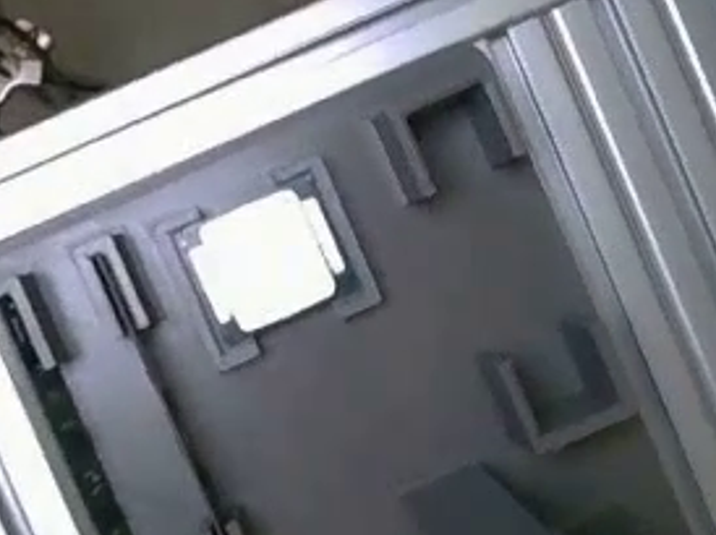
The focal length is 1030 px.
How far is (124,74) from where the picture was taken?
3.950ft

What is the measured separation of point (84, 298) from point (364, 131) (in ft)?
0.394

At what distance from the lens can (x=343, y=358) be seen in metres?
0.381

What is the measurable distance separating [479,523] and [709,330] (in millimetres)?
144

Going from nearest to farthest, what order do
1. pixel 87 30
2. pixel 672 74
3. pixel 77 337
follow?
1. pixel 77 337
2. pixel 672 74
3. pixel 87 30

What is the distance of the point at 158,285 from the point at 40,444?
0.247 ft

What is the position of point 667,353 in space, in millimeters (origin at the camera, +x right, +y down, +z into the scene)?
(114, 32, 400)

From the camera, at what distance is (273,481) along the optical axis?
1.239 ft

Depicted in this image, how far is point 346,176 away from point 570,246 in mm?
89

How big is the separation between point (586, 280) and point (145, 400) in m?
0.171

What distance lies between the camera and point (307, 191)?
1.220ft

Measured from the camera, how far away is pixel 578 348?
0.377 metres

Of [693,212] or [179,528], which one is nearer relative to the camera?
[179,528]

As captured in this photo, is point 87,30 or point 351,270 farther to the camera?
point 87,30

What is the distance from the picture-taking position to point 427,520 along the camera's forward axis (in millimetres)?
341

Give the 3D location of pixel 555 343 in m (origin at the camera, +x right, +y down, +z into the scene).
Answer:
(0.071, 0.028, 0.389)

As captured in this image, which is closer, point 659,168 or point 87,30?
point 659,168

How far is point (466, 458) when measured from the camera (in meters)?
0.384

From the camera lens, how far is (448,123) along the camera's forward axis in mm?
386

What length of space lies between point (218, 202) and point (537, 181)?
0.117 meters

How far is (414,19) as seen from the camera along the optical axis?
396 millimetres

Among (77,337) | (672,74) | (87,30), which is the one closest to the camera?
(77,337)

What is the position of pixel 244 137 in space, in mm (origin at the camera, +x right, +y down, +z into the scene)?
(-43, -49, 384)
